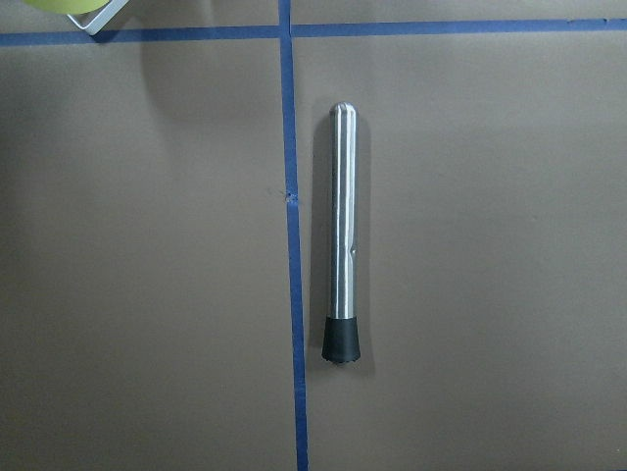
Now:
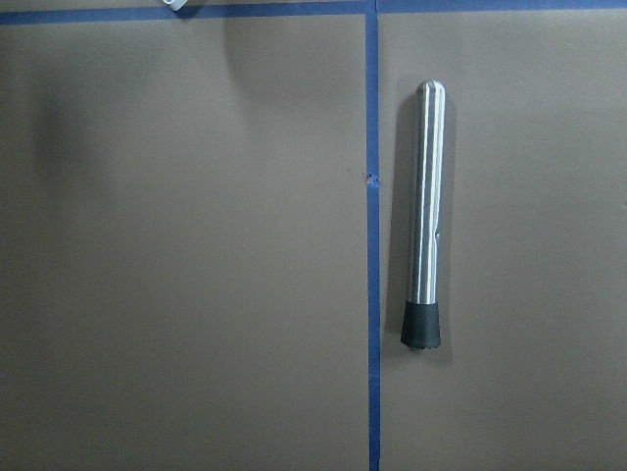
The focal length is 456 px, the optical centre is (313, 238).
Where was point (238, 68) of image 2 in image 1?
[156, 91]
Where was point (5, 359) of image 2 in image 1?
out of view
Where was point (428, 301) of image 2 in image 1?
[346, 316]
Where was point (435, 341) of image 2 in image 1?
[354, 355]
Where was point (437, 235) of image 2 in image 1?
[352, 251]
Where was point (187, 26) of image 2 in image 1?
[104, 51]
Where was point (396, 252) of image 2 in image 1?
[317, 268]
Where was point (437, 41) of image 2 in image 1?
[349, 64]
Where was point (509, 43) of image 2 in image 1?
[419, 66]
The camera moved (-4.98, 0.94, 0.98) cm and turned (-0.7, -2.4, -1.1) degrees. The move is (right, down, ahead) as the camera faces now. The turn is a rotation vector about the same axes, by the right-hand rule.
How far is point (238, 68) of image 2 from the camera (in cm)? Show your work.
In image 1: (156, 91)
Lens distortion: small
Without the rotation = (156, 91) rotated by (0.7, 2.4, 1.1) degrees = (179, 84)
Disparity in x = 179 - 238 = -59 px
Pixels from centre = 179 - 313 = -134 px
Depth = (focal length * move right - pixels from centre * move ahead) / disparity = (456 * (-4.98) - (-134) * 0.98) / (-59) = (-2270.88 - (-131.32)) / (-59) = -2139.56 / (-59) = 36.3 cm
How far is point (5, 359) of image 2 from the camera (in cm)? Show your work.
In image 1: out of view, so can't triangulate
Depth: about 38.7 cm
